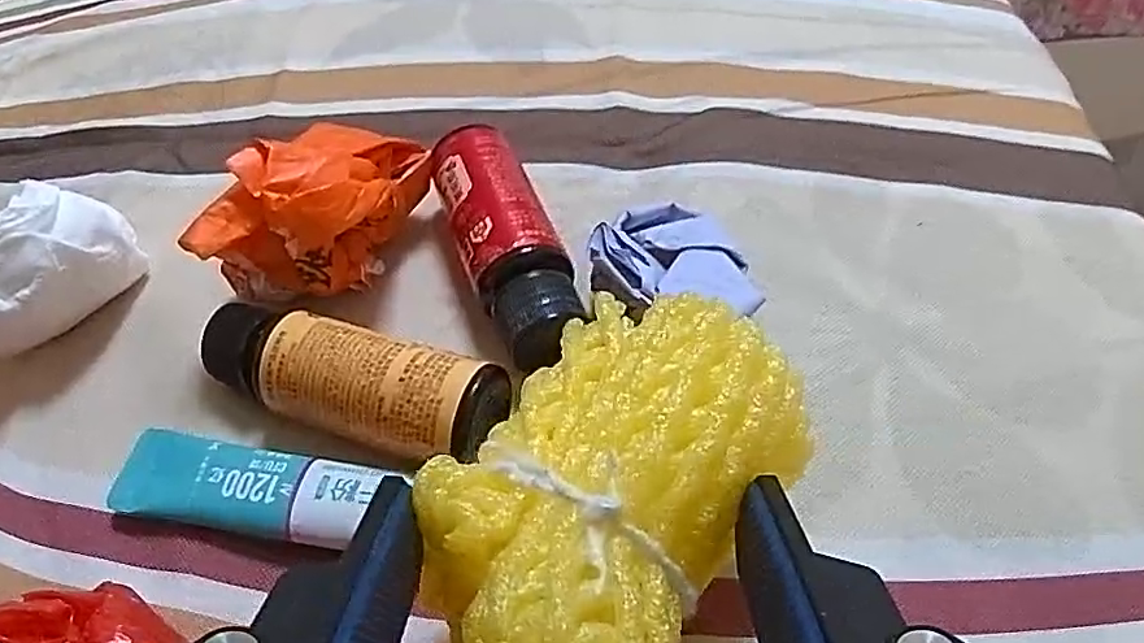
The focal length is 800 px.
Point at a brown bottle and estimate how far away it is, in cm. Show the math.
Pixel: (353, 372)
Edges: (339, 437), (369, 329)
Apparent size = √((369 − 339)² + (437 − 329)²) = 112 px
Physical size ≈ 2.3 cm
Distance = focal length × physical size ÷ apparent size = 800 × 2.3 ÷ 112 = 16.4 cm
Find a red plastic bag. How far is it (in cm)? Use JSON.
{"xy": [48, 638], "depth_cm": 10.3}
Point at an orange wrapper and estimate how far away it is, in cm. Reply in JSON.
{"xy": [308, 209], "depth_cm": 17.2}
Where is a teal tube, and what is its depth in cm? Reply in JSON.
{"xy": [243, 489], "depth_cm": 15.2}
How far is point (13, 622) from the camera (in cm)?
10.0
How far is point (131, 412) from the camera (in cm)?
17.6
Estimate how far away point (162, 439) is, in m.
0.165
